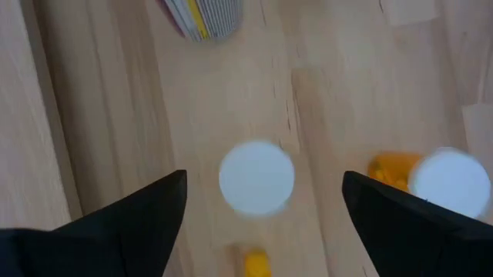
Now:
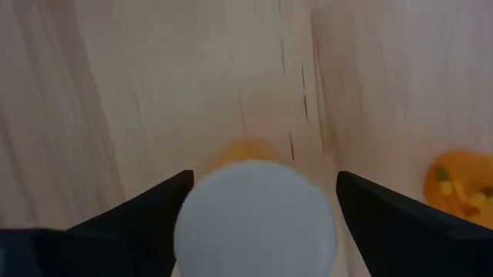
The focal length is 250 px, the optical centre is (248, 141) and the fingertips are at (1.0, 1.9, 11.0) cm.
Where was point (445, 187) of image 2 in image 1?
[379, 174]
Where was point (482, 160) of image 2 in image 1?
[403, 158]
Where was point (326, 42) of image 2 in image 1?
[300, 88]
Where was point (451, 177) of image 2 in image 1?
[382, 167]
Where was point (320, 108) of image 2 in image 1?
[298, 126]
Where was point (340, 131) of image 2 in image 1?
[311, 139]
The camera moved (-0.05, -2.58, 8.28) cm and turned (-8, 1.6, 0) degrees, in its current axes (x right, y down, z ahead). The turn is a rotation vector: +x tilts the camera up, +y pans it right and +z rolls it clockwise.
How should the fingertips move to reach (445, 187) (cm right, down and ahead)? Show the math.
Match in image 1: (379, 174)
Lens distortion: small
With the camera's turn undone = (379, 174) rotated by (8, -1.6, 0) degrees = (369, 139)
Shift in x = 369 − 445 = -76 px
Pixels from centre = 369 − 248 = 121 px
Depth = (focal length × move right − pixels from centre × move ahead) ÷ shift = (250 × (-0.05) − 121 × 8.28) ÷ (-76) = (-12.5 − 1001.88) ÷ (-76) = -1014.38 ÷ (-76) = 13.3 cm
Right of the camera = (x − centre x) × depth ÷ focal length = (445 − 248) × 13.3 ÷ 250 = 10.5 cm
Down from the camera = (y − centre y) × depth ÷ focal length = (187 − 141) × 13.3 ÷ 250 = 2.4 cm
Offset = (right, down, depth) − fingertips = (10.5, 2.4, 13.3) − (1.0, 1.9, 11.0) = (9.5, 0.5, 2.3) cm
Between the fingers? no
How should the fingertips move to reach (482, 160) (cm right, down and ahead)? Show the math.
Match in image 1: (403, 158)
Lens distortion: small
With the camera's turn undone = (403, 158) rotated by (8, -1.6, 0) degrees = (394, 123)
Shift in x = 394 − 482 = -88 px
Pixels from centre = 394 − 248 = 146 px
Depth = (focal length × move right − pixels from centre × move ahead) ÷ shift = (250 × (-0.05) − 146 × 8.28) ÷ (-88) = (-12.5 − 1208.88) ÷ (-88) = -1221.38 ÷ (-88) = 13.9 cm
Right of the camera ≈ 13.2 cm
Down from the camera ≈ 1.1 cm
Offset = (right, down, depth) − fingertips = (13.2, 1.1, 13.9) − (1.0, 1.9, 11.0) = (12.2, -0.8, 2.9) cm
Between the fingers? no
